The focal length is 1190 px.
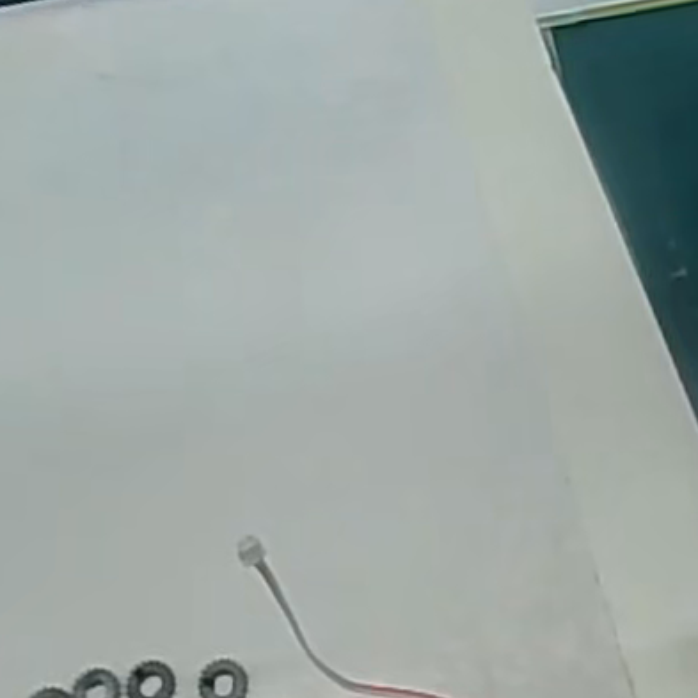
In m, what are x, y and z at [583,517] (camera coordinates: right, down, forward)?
(0.053, 0.038, 0.274)

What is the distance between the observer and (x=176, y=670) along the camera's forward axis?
0.26 metres

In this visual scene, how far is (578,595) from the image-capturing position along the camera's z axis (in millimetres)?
268

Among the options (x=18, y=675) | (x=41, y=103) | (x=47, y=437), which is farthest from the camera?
(x=41, y=103)

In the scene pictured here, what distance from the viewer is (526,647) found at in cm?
26.4

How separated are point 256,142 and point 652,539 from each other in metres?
0.14

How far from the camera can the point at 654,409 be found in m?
0.29

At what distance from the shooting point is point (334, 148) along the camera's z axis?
0.32 m

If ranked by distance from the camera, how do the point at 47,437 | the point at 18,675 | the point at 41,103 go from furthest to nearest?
the point at 41,103, the point at 47,437, the point at 18,675

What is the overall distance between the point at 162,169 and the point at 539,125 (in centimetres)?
10.2

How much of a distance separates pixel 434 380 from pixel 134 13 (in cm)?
14.0

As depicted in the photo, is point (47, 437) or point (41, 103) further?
point (41, 103)

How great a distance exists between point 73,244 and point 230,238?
1.60 inches

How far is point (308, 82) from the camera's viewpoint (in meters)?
0.33

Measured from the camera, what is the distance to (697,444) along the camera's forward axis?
0.932 feet

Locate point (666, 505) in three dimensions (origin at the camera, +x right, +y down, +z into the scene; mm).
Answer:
(72, 35, 277)

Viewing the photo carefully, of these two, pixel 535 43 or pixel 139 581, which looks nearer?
pixel 139 581

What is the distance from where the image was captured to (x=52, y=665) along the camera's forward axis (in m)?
0.26

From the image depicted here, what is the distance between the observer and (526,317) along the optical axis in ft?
0.97

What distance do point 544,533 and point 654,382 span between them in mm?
47

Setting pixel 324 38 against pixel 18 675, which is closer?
pixel 18 675

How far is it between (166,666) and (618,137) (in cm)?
17.9

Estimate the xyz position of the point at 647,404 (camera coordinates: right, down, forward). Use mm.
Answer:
(71, 13, 288)
